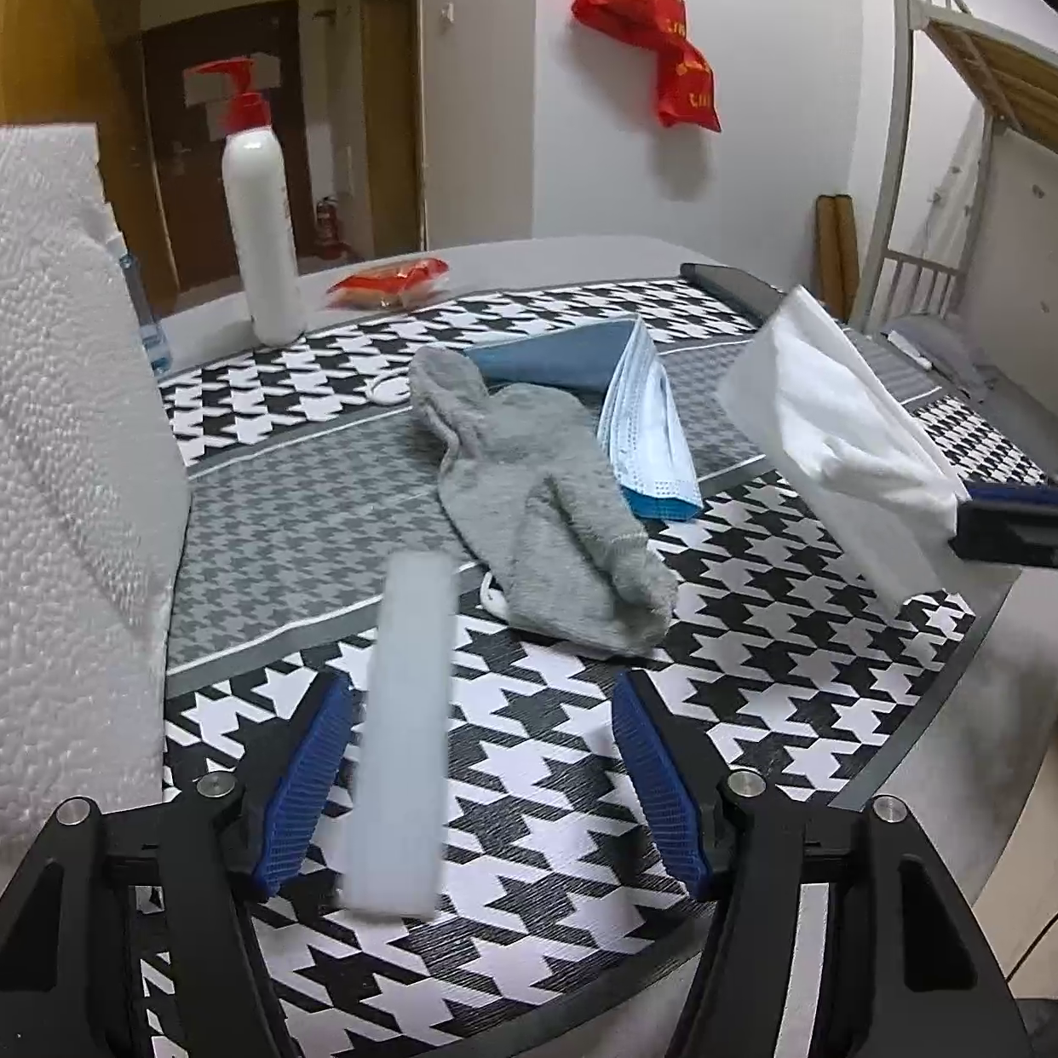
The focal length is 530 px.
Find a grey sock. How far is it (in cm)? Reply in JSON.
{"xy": [544, 512], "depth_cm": 16.6}
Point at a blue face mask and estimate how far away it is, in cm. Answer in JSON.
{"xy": [646, 427], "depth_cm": 19.8}
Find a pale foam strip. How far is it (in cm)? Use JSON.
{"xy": [404, 733], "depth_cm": 12.9}
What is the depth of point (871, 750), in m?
0.118
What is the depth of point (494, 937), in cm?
9.4
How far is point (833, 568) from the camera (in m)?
0.169
